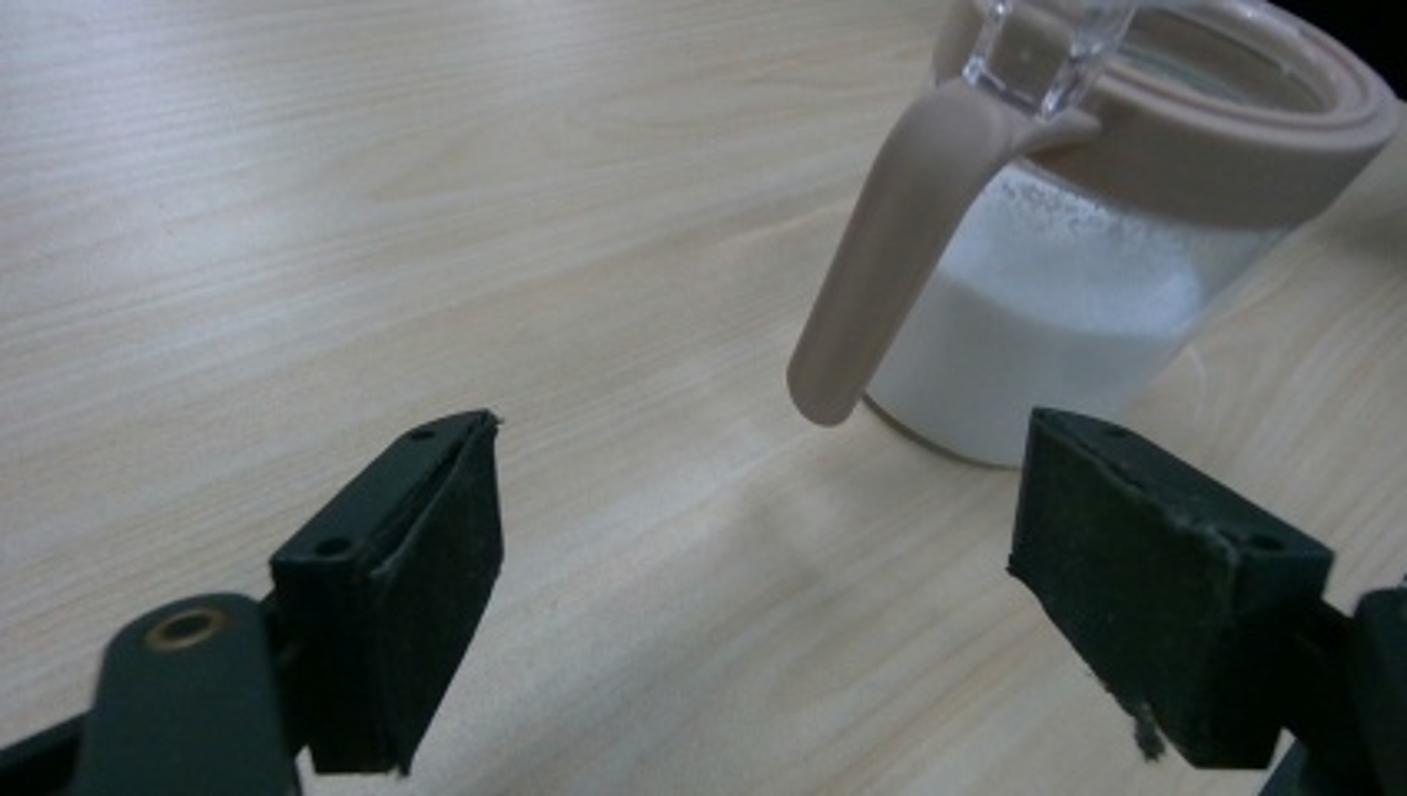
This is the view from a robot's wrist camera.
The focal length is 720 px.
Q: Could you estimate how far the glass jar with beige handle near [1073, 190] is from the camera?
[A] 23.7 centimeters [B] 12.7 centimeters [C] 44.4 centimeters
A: B
